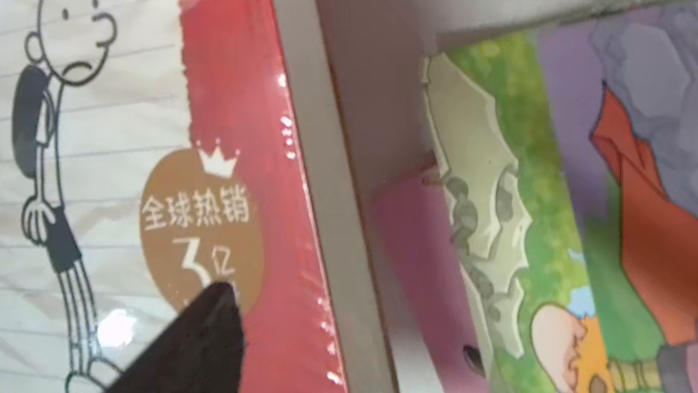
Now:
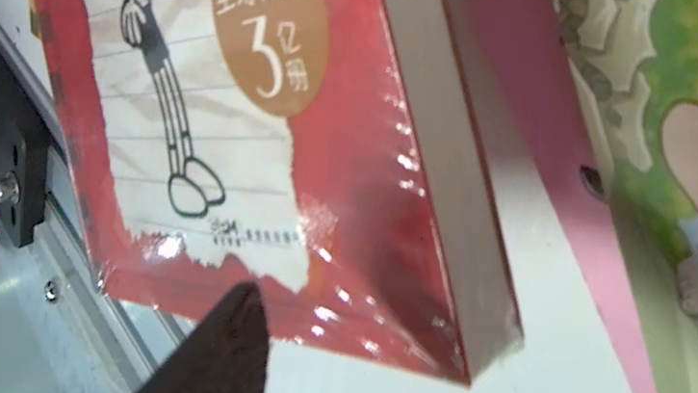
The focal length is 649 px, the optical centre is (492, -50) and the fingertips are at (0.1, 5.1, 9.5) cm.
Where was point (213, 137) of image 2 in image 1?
[126, 340]
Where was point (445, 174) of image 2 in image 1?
[367, 383]
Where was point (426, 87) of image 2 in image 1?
[353, 309]
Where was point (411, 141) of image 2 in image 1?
[338, 359]
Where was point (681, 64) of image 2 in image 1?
[547, 274]
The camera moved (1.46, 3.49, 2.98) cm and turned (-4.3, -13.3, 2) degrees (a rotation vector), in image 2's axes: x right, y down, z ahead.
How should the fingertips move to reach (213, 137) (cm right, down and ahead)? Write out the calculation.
In image 1: (126, 340)
Lens distortion: small, but non-square pixels can throw off triangulation
Depth by eye ≈ 13.0 cm
Right of the camera ≈ -5.6 cm
Down from the camera ≈ 3.5 cm
Offset = (right, down, depth) - fingertips = (-5.6, 3.5, 13.0) - (0.1, 5.1, 9.5) = (-5.7, -1.6, 3.5) cm
Would closing now pinch that exact spot? no
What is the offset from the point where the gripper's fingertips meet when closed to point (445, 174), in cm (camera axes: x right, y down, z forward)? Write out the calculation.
In image 1: (367, 383)
Lens distortion: small, but non-square pixels can throw off triangulation
Depth by eye ≈ 9.8 cm
Right of the camera ≈ -0.7 cm
Down from the camera ≈ 3.2 cm
Offset = (right, down, depth) - fingertips = (-0.7, 3.2, 9.8) - (0.1, 5.1, 9.5) = (-0.8, -1.9, 0.3) cm
Would closing now pinch that exact spot? maybe
